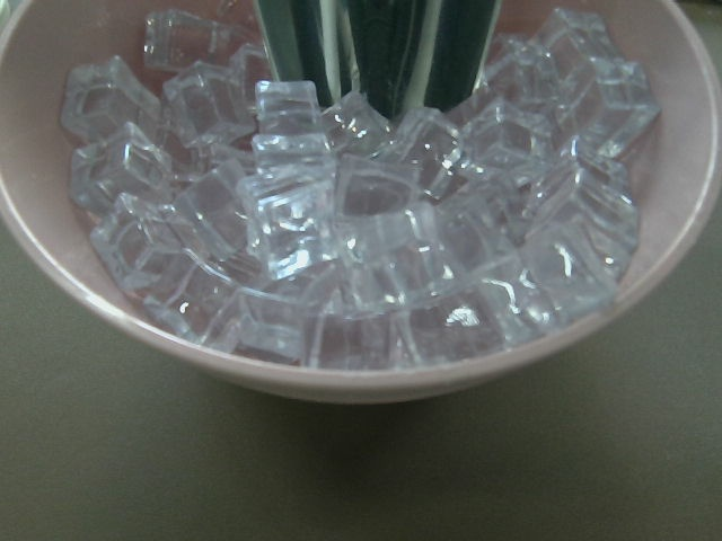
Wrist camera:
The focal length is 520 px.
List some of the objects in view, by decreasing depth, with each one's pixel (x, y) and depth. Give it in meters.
1. clear ice cube: [249, 64]; 0.190 m
2. clear ice cube: [175, 38]; 0.188 m
3. clear ice cube: [572, 37]; 0.179 m
4. shiny metal cup: [403, 55]; 0.170 m
5. clear ice cube: [606, 104]; 0.166 m
6. clear ice cube: [100, 98]; 0.162 m
7. clear ice cube: [126, 161]; 0.159 m
8. clear ice cube: [115, 223]; 0.152 m
9. pink bowl: [675, 173]; 0.149 m

